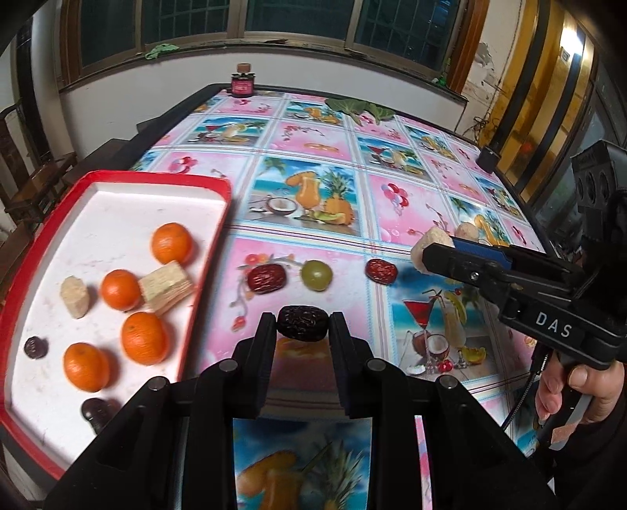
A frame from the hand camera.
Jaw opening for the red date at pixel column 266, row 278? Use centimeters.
2.1 centimeters
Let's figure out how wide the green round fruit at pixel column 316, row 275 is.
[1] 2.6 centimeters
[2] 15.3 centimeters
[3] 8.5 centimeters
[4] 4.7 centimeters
[1] 2.6 centimeters
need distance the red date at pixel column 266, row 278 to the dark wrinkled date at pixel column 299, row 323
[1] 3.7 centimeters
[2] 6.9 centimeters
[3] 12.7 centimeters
[2] 6.9 centimeters
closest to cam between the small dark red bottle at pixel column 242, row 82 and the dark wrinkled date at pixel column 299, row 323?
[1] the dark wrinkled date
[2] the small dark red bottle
[1] the dark wrinkled date
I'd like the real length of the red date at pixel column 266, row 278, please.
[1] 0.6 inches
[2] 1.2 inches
[2] 1.2 inches
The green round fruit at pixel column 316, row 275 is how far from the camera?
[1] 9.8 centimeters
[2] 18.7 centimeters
[2] 18.7 centimeters
